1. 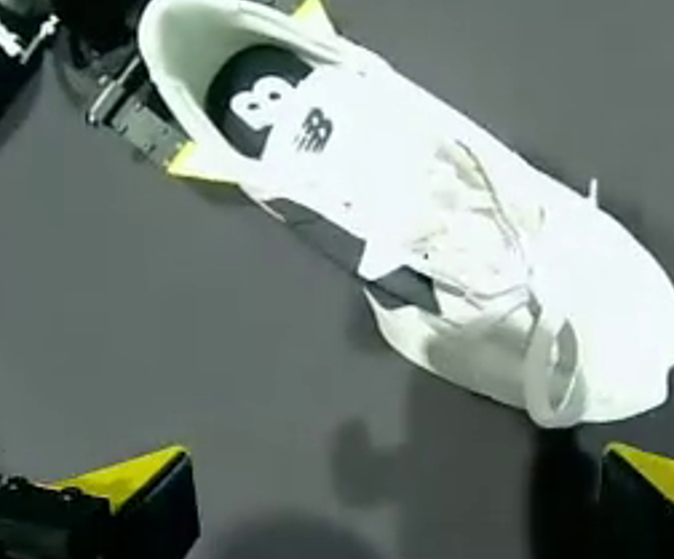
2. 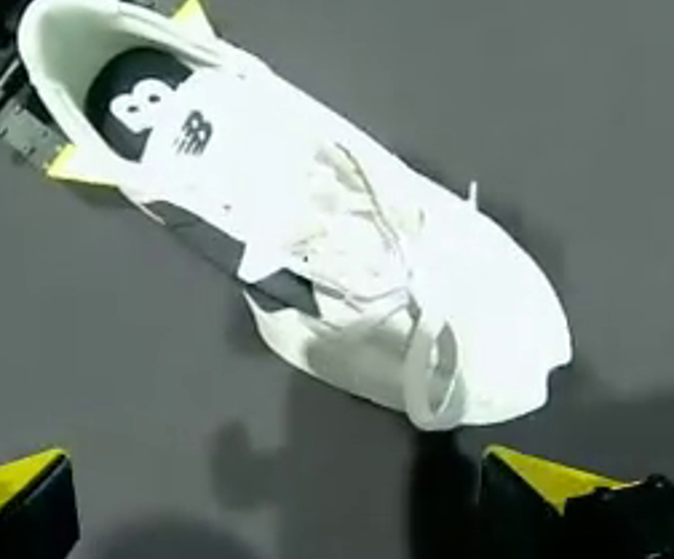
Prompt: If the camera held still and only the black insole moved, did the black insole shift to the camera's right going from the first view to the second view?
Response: no

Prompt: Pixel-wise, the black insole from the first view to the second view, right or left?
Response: left

